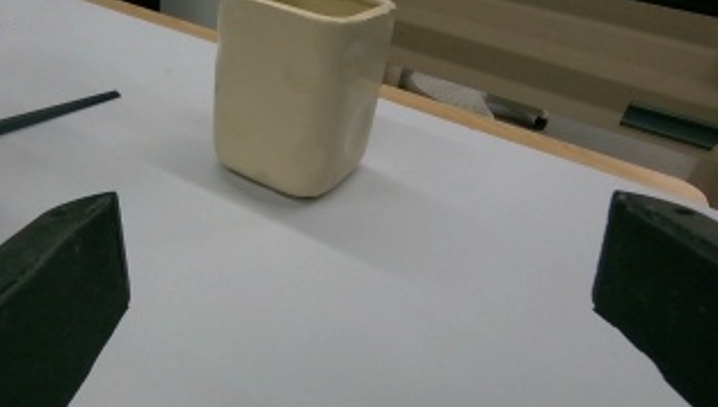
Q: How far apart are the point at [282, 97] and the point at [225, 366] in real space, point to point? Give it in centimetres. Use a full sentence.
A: The distance separating the point at [282, 97] and the point at [225, 366] is roughly 13.3 cm.
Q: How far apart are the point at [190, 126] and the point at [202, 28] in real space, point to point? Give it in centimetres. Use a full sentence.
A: The distance separating the point at [190, 126] and the point at [202, 28] is roughly 31.3 cm.
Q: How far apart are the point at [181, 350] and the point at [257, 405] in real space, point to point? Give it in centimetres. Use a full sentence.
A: The distance separating the point at [181, 350] and the point at [257, 405] is roughly 3.7 cm.
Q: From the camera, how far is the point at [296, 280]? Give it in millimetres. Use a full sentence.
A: The distance from the camera to the point at [296, 280] is 234 mm.
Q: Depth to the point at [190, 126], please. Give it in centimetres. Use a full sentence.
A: In camera coordinates, the point at [190, 126] has a depth of 34.1 cm.
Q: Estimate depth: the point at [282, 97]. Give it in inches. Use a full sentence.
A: The range from the camera to the point at [282, 97] is 9.9 in.
